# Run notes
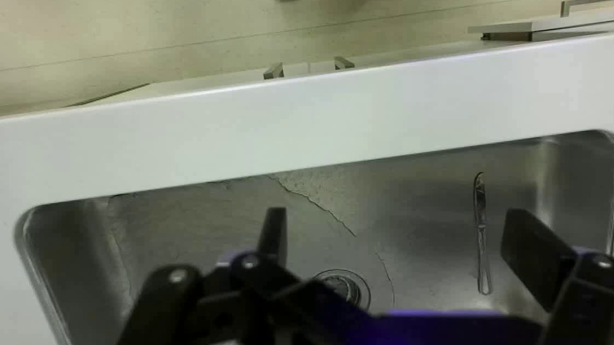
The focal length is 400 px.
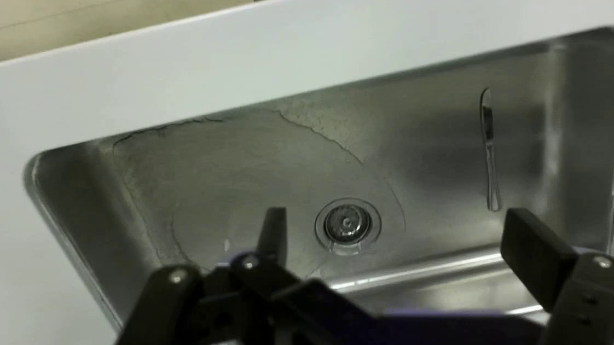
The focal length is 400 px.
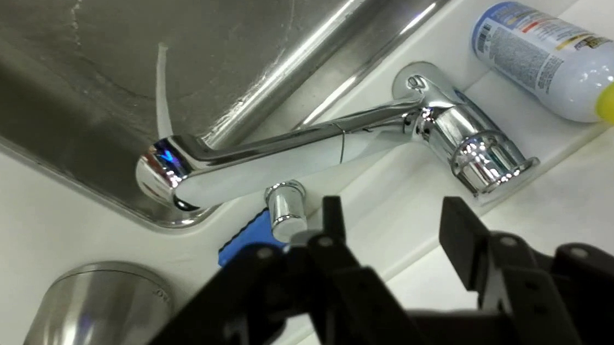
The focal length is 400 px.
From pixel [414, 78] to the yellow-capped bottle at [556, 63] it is 143 millimeters.
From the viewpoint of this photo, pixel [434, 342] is 86 millimeters away.
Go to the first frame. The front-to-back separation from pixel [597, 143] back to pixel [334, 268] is 155 millimeters.
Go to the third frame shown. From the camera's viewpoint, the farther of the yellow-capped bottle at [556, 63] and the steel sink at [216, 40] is the steel sink.
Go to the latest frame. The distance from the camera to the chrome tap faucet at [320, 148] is 323 millimeters.
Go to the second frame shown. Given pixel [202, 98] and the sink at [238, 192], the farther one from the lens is the sink at [238, 192].
